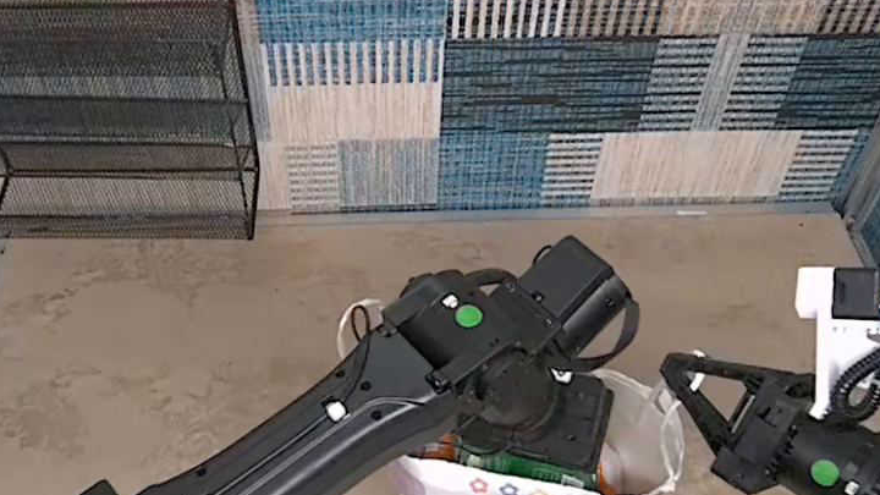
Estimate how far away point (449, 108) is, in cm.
116.3
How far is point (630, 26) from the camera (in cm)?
108.2
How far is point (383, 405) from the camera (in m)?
0.509
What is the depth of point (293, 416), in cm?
50.9
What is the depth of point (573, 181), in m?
1.261
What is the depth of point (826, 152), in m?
1.233
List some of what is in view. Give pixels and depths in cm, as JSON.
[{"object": "black wire shelf rack", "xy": [64, 99], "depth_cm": 112.6}]
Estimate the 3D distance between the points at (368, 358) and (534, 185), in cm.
79.1
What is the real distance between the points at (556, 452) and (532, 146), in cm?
63.1
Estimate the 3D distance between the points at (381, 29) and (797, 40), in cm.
49.5
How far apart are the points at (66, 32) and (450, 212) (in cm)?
54.1
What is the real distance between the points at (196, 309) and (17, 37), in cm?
37.3
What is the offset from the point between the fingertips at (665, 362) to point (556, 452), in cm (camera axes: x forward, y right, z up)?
3.2, -6.8, -6.7
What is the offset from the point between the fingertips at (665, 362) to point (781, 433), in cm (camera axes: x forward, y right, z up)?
-9.9, 3.7, -3.5
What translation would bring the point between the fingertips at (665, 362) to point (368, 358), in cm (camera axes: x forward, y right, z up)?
-10.9, -20.3, 0.9
